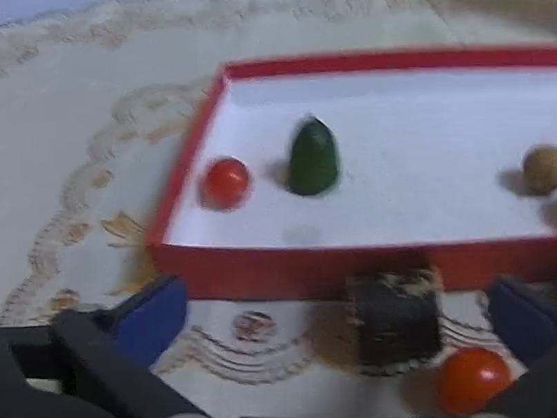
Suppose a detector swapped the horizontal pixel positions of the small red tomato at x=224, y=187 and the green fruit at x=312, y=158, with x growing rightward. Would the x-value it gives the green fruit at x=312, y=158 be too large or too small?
too small

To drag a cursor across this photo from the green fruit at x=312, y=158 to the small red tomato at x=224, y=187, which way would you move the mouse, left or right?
left

